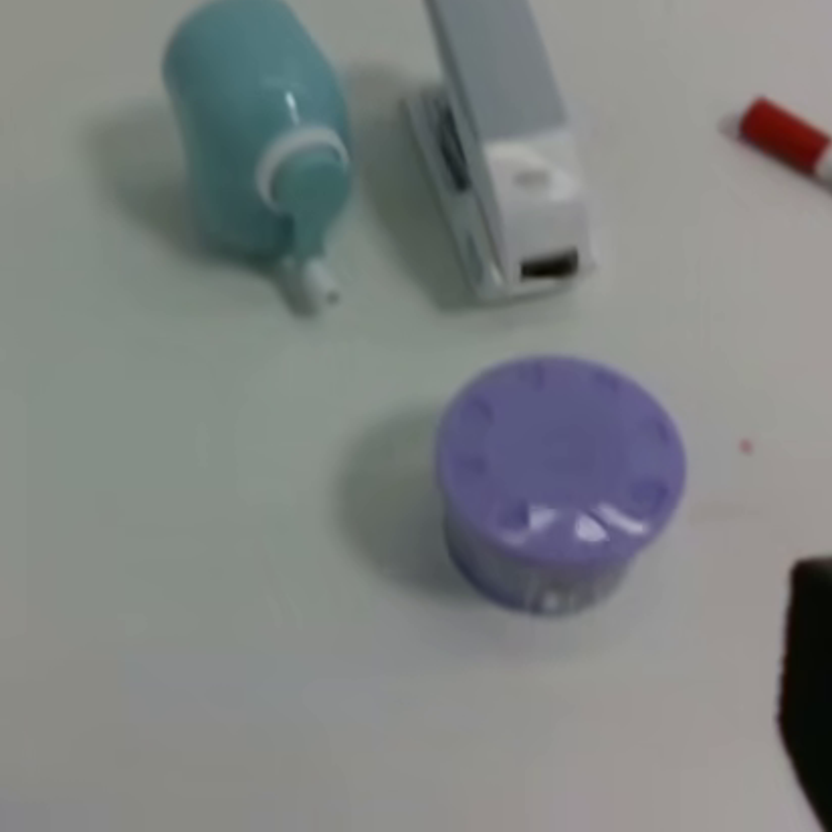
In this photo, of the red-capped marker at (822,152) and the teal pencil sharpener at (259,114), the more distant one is the red-capped marker.
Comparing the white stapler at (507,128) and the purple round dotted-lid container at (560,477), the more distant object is the white stapler.
